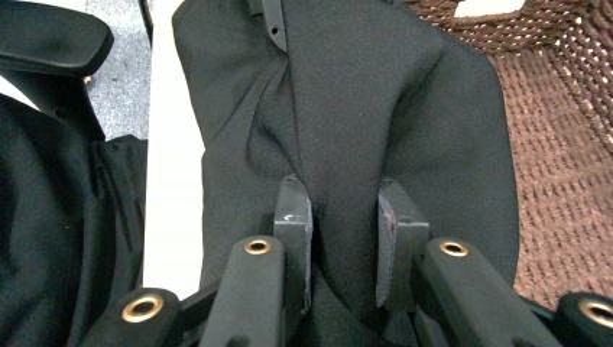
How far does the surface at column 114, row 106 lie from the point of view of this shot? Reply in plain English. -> Its depth is about 109.3 cm.
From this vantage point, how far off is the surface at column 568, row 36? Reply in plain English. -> It's 37.9 cm away.
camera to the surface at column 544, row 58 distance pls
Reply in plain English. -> It's roughly 40.4 cm from the lens.
